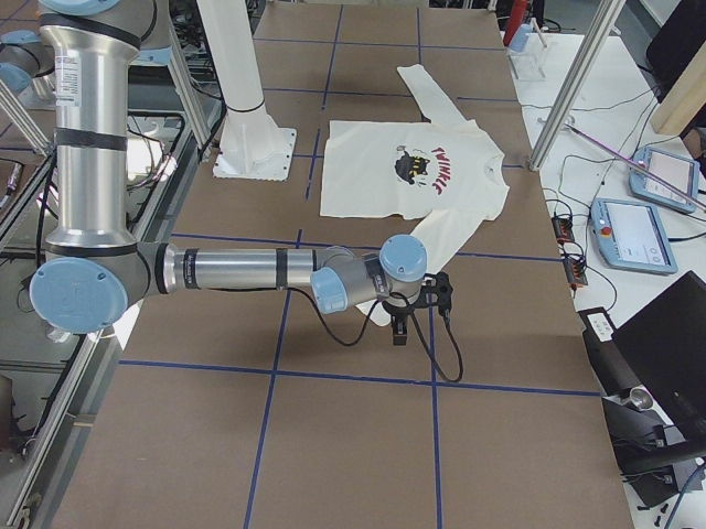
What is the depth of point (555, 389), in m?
1.00
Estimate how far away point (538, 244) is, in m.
1.25
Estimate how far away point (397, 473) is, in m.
0.89
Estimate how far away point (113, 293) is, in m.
0.57
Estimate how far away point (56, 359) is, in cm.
178.3
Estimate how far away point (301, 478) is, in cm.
88.7
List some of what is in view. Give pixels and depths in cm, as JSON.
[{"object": "silver reacher grabber tool", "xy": [632, 163], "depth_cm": 157.8}, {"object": "clear acrylic rack", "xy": [526, 53], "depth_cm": 195.8}, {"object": "small relay circuit board", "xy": [563, 227], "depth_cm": 137.3}, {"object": "black power adapter box", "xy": [611, 363], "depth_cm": 107.6}, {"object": "red cylinder bottle", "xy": [515, 18], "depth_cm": 200.5}, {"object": "aluminium frame post", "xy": [607, 18], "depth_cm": 101.1}]
